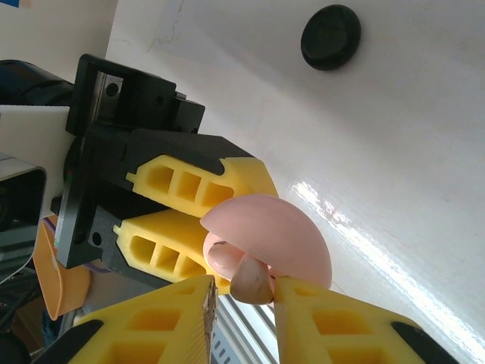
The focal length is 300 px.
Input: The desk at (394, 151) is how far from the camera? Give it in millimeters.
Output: 220mm
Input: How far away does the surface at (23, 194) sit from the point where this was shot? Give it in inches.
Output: 3.9in
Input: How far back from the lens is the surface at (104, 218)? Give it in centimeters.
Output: 12.7cm
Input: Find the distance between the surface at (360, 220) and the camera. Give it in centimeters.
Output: 24.0cm
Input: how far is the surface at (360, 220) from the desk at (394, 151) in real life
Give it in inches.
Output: 2.4in
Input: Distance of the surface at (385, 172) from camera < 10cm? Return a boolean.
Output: false
